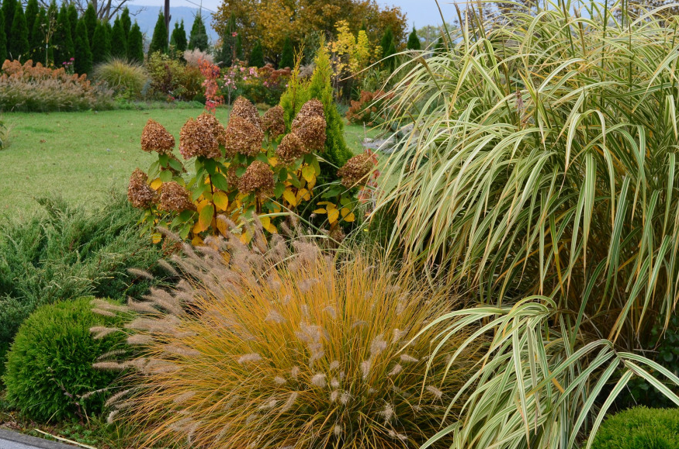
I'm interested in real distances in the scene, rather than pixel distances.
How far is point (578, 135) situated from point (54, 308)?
7.80 ft

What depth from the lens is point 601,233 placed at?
9.43 ft

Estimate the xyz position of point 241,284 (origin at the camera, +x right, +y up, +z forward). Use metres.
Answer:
(-0.44, -0.27, 3.17)

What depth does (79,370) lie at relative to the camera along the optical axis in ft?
9.80

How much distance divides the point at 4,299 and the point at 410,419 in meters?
2.03

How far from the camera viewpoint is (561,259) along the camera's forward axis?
2.98 m

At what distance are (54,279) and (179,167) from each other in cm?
106

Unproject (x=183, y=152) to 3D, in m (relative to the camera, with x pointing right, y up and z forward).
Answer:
(-0.84, 0.39, 3.82)

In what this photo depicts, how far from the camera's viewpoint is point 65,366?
2951 mm

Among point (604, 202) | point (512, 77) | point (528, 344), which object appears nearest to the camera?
point (528, 344)

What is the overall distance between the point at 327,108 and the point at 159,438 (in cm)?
239

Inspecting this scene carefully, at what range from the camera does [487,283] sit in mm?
3148

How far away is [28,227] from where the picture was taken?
396 centimetres

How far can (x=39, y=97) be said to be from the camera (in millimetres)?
13890

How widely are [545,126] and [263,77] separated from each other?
13.9 meters

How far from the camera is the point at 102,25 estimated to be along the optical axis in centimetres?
1845

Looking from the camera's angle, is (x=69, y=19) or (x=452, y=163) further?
(x=69, y=19)

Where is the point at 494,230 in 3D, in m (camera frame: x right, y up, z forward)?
(0.64, -0.03, 2.94)

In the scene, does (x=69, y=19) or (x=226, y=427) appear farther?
(x=69, y=19)

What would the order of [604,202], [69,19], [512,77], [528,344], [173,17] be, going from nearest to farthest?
[528,344] → [604,202] → [512,77] → [69,19] → [173,17]

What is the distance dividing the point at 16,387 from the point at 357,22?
20067 mm

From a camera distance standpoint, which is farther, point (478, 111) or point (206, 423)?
point (478, 111)

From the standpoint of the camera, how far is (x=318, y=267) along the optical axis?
302 centimetres
